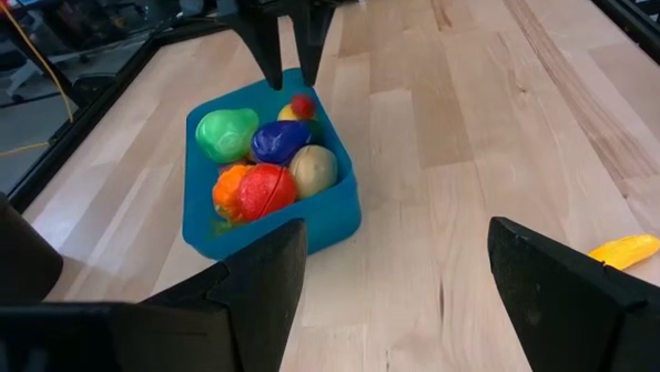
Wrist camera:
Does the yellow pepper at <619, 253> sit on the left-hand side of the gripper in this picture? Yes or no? no
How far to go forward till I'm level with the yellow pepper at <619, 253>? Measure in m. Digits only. 0.09
